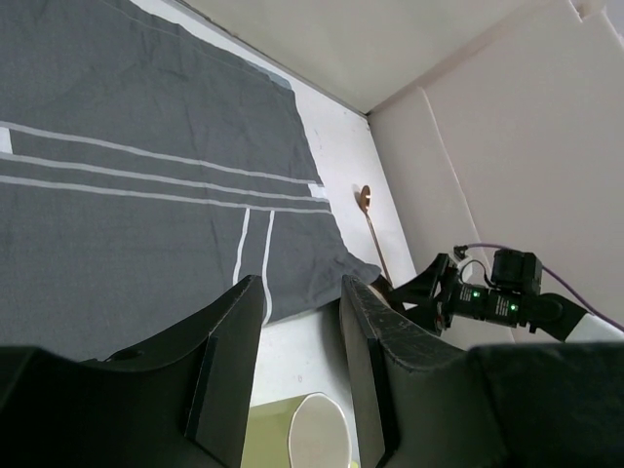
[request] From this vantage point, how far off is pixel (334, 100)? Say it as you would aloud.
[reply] Thirty-five inches
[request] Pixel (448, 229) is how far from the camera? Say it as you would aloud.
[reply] Thirty-five inches
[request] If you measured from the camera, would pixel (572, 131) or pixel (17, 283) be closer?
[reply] Pixel (17, 283)
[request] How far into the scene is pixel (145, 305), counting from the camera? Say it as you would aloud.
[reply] Fourteen inches
